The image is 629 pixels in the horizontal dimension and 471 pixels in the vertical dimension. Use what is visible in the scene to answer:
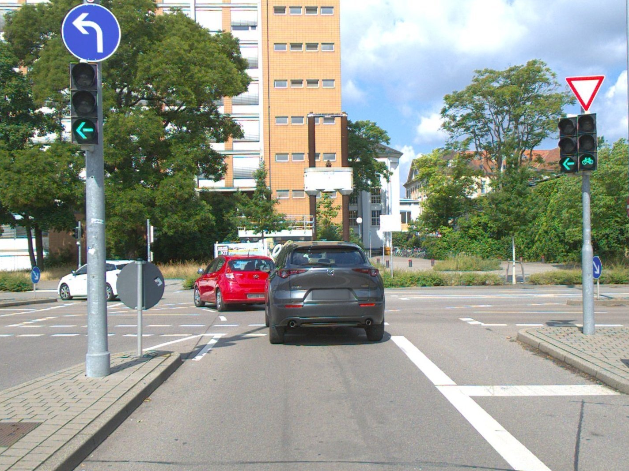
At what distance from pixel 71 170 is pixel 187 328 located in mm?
33044

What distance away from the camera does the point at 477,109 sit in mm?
64151

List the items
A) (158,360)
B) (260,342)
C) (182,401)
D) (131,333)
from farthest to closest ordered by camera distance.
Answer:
(131,333)
(260,342)
(158,360)
(182,401)

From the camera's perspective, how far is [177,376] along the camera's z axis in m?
8.26

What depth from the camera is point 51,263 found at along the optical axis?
191ft

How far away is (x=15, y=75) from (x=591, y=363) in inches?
1722

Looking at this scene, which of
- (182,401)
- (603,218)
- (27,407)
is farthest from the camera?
(603,218)

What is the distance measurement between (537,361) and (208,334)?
5.73 metres

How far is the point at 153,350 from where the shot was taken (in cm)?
1027

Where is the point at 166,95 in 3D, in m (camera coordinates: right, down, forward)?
(-9.46, -8.53, 45.77)

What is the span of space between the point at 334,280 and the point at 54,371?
12.7 ft

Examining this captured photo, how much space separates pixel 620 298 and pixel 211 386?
454 cm

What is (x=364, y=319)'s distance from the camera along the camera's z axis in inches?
406

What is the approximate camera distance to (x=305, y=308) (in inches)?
407

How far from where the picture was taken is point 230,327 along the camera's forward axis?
13635 mm

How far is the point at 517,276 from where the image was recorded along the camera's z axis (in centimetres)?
3711

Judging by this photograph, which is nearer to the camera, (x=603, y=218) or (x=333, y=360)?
(x=333, y=360)

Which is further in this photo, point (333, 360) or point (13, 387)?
point (333, 360)

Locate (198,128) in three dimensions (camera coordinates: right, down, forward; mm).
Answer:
(-8000, -7082, 49508)

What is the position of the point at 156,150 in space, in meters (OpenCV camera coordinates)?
(-10.89, -5.56, 49.27)

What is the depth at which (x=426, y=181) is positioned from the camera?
7285 centimetres

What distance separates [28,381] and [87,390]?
176 centimetres

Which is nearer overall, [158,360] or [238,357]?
[158,360]
